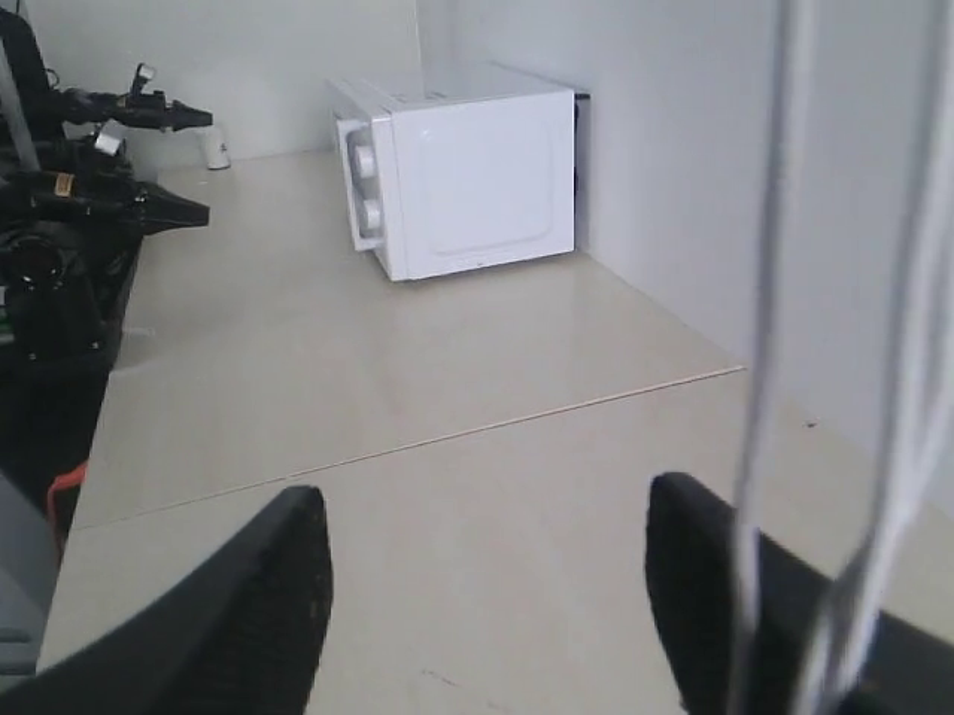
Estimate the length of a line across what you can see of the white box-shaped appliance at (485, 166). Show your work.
Physical size ≈ 34.8 cm
Edges: (346, 183), (572, 156)
Size in pixels = √((572 − 346)² + (183 − 156)²) = 228 px
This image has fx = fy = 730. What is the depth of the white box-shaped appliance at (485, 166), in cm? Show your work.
Distance = focal length × physical size ÷ size in pixels = 730 × 34.8 ÷ 228 = 111.4 cm
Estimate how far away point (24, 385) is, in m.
0.993
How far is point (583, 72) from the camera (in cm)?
109.1
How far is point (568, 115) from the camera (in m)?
1.088
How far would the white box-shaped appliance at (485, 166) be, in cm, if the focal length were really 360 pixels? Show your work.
Distance = focal length × physical size ÷ size in pixels = 360 × 34.8 ÷ 228 = 54.9 cm
